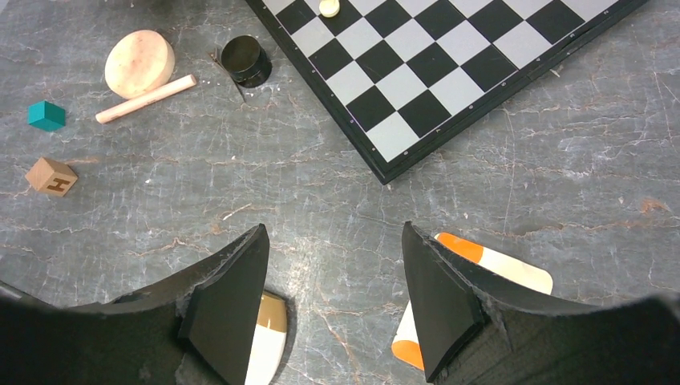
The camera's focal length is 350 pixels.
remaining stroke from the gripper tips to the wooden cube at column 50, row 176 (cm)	17.4
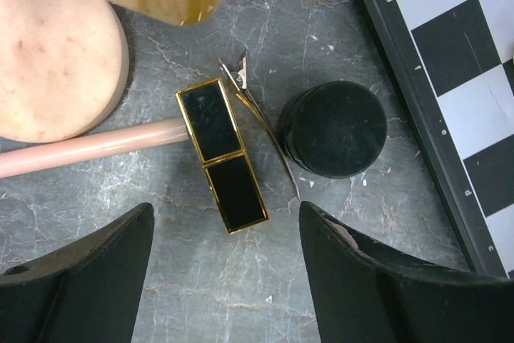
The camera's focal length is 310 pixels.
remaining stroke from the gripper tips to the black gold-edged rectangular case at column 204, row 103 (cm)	3.7
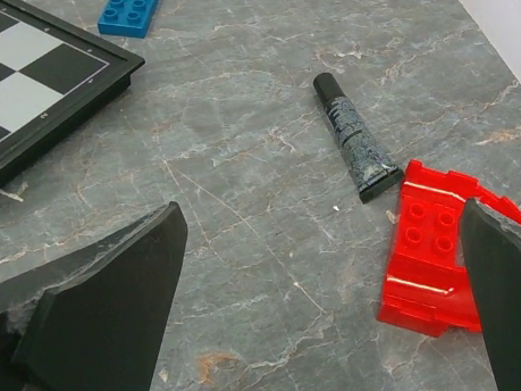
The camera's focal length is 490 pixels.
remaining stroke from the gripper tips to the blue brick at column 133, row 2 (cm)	23.3
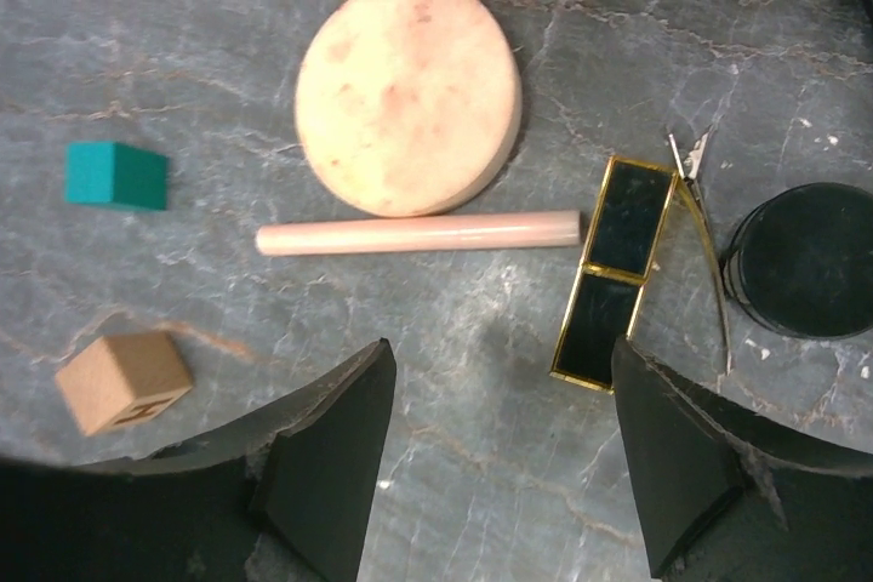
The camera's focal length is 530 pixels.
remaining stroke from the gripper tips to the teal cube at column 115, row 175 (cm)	9.0
